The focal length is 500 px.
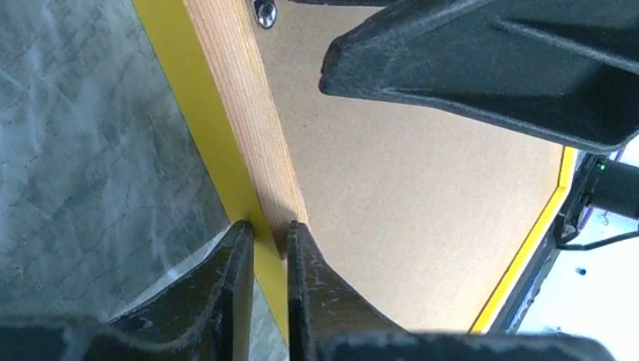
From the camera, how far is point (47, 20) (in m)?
0.09

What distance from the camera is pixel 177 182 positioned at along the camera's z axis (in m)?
0.13

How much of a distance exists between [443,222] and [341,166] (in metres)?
0.12

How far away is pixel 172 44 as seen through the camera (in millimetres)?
108

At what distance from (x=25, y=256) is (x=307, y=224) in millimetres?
75

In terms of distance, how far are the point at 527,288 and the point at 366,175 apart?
44.9 centimetres

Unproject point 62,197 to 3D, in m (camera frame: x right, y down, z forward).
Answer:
(-0.058, 0.004, 0.108)

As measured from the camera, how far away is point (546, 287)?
0.67m

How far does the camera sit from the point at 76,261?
116 mm

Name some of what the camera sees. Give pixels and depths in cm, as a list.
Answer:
- yellow-edged rail (202,42): 10.2 cm

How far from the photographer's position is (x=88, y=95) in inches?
4.14

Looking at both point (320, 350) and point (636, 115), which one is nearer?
point (320, 350)

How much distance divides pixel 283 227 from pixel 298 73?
0.05 meters

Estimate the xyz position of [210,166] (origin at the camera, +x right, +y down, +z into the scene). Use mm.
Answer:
(-31, -4, 138)

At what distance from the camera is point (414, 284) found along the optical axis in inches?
10.84

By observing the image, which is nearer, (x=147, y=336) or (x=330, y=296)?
(x=147, y=336)

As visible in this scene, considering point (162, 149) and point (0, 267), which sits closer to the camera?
point (0, 267)

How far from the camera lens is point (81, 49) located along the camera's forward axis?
10.1 cm
